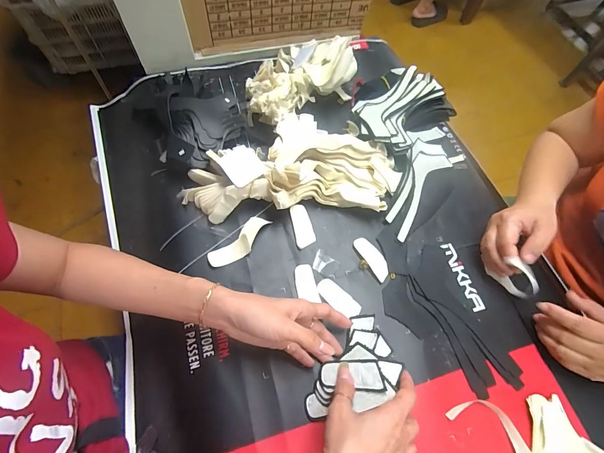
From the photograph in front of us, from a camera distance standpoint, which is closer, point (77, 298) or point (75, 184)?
point (77, 298)

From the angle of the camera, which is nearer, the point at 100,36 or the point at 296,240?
the point at 296,240

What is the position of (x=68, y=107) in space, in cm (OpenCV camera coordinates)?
(-106.7, -54.3, 145.0)

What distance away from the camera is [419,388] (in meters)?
0.381

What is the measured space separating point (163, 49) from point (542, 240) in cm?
67.5

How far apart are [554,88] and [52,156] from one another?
2.168 metres

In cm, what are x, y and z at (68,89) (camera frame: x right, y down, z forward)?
(-105.7, -61.8, 143.6)

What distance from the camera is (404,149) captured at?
1.658 ft

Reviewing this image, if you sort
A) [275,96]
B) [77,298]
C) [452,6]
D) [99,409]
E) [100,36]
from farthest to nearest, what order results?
1. [452,6]
2. [100,36]
3. [275,96]
4. [99,409]
5. [77,298]

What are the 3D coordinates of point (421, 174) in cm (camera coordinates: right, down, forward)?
(19.3, -8.5, 51.2)

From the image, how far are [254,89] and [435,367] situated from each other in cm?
49.3

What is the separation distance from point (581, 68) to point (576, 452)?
6.065 feet

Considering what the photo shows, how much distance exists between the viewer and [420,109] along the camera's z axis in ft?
1.860

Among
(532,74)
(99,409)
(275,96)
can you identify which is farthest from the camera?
(532,74)

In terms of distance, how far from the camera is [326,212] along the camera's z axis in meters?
0.487

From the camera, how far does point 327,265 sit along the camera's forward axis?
0.446 metres

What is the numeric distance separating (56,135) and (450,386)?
1780 millimetres

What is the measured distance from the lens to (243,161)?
450 millimetres

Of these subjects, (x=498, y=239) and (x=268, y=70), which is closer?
(x=498, y=239)

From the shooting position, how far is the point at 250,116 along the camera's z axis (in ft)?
1.768

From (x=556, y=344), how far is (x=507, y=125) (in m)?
1.412

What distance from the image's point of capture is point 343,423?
296 millimetres

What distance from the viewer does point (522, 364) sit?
0.401m
